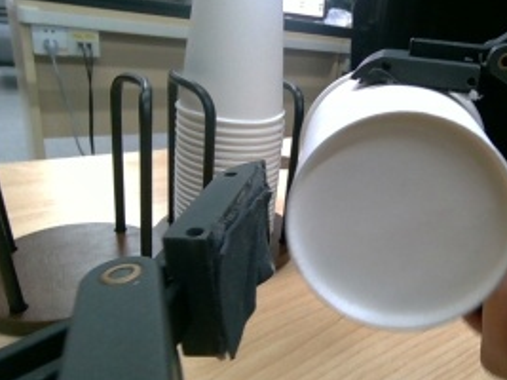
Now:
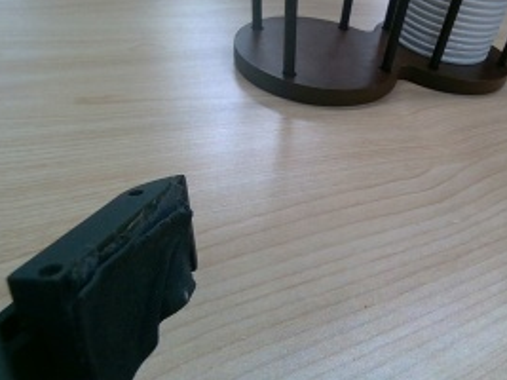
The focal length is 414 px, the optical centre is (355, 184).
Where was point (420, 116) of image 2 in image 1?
hidden
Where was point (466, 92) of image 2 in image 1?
hidden
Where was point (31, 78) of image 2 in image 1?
out of view
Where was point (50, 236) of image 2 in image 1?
out of view
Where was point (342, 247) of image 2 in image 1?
out of view
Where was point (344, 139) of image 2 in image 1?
hidden
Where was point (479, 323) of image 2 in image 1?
out of view
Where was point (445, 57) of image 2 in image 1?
hidden
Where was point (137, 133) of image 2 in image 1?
out of view
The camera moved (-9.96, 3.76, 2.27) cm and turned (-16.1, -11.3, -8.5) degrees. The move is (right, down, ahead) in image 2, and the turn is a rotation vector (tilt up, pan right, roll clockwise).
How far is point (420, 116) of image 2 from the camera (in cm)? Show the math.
Same point in image 1: hidden, so can't triangulate
Depth by eye ~ 24.9 cm
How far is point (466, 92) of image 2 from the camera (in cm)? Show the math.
Same point in image 1: hidden, so can't triangulate
Depth by eye ~ 28.3 cm
